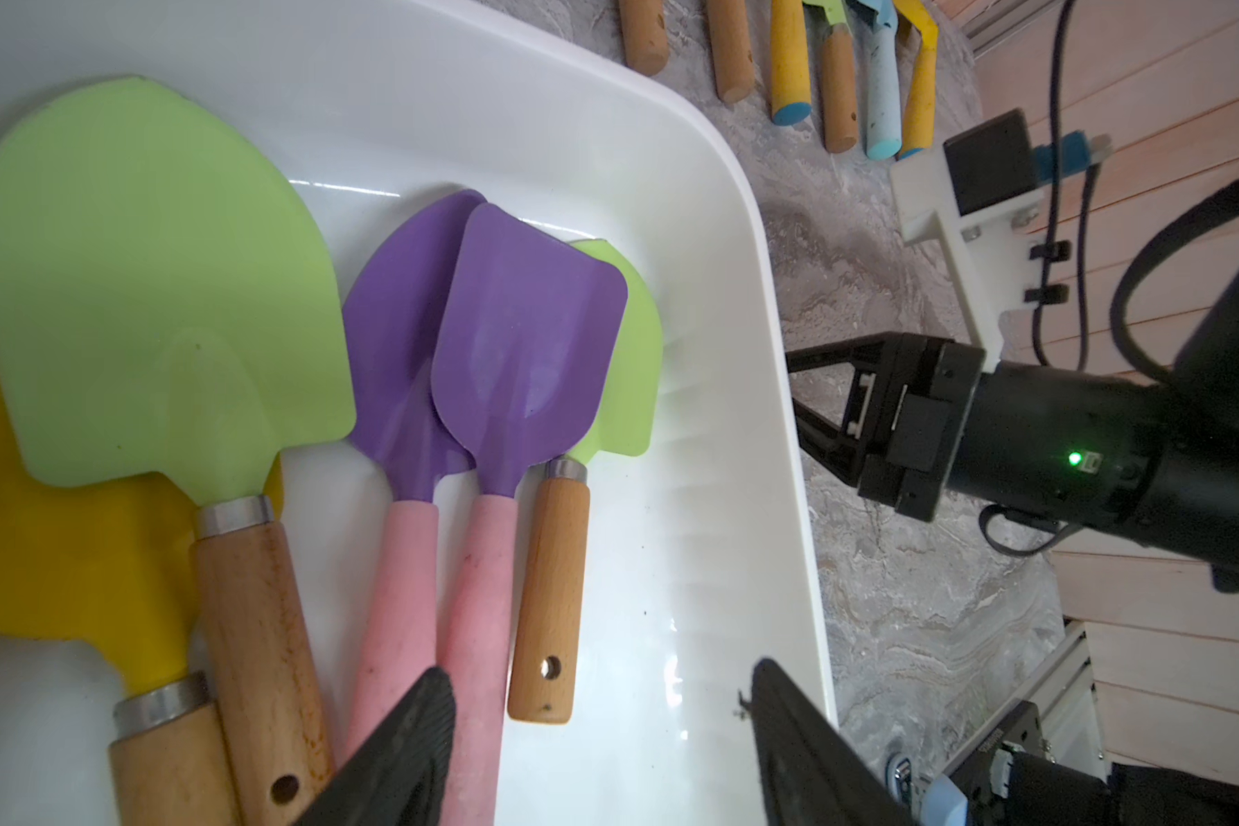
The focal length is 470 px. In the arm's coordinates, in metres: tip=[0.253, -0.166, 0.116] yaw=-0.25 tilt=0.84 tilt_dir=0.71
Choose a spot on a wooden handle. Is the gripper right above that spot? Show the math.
Wooden handle: at (262, 644)
Spot straight below the gripper: (482, 616)
Offset right in the image: about -0.060 m
Offset up in the image: about 0.000 m
Image right, in the arm's axes = (cos(yaw), sin(yaw)) = (cos(-0.25), sin(-0.25)) = (0.969, -0.247)
Image up, in the arm's axes = (-sin(yaw), cos(yaw)) = (0.247, 0.969)
Move = offset right * image right + offset up * image up = -0.060 * (0.969, -0.247) + 0.000 * (0.247, 0.969) = (-0.058, 0.015) m
Goal = tip + move = (0.253, -0.166) + (-0.058, 0.015) = (0.195, -0.151) m
Distance to move = sqrt((-0.058)^2 + 0.015^2) = 0.060 m
Lined up (within 0.02 m)? 0.060 >= 0.02, so no
